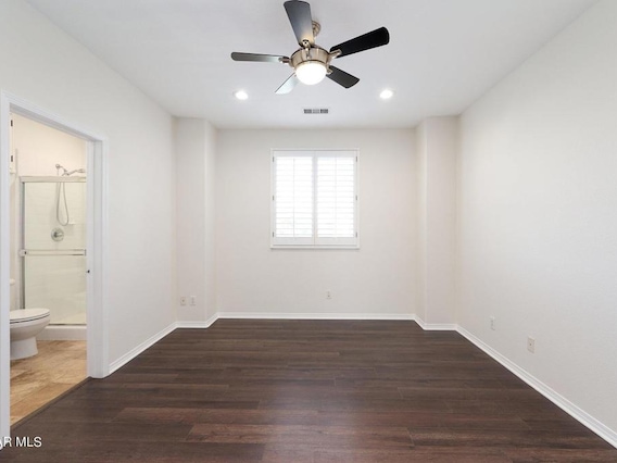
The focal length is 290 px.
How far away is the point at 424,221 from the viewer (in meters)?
3.81

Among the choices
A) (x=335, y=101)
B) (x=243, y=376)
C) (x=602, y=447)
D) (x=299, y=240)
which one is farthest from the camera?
(x=299, y=240)

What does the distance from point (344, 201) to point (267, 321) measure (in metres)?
2.00

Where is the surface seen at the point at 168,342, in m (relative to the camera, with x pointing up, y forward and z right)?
(-1.27, 3.34, -1.59)

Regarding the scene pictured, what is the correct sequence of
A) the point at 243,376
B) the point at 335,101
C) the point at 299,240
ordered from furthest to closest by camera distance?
1. the point at 299,240
2. the point at 335,101
3. the point at 243,376

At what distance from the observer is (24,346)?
2.92 m

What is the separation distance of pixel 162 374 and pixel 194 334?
101 centimetres

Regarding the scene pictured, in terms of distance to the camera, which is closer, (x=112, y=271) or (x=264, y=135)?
(x=112, y=271)

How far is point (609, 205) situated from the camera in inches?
70.1

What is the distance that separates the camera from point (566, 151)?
210 cm

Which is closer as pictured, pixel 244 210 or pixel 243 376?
pixel 243 376

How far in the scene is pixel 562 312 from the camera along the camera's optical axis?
2.13 m

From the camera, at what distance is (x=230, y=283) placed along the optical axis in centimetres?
423

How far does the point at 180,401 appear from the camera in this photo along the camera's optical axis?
7.19 ft

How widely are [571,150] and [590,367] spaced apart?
148 centimetres

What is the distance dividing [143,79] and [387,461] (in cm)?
363

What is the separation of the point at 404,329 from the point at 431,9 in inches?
130

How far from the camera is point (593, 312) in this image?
189 centimetres

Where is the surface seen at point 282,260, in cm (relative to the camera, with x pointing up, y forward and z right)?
(-42, 422, -37)

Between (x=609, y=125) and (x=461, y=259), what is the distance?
209 centimetres

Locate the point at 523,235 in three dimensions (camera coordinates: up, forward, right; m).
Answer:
(-0.03, 2.54, 1.88)

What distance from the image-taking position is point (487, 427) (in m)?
1.89

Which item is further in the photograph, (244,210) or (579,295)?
(244,210)
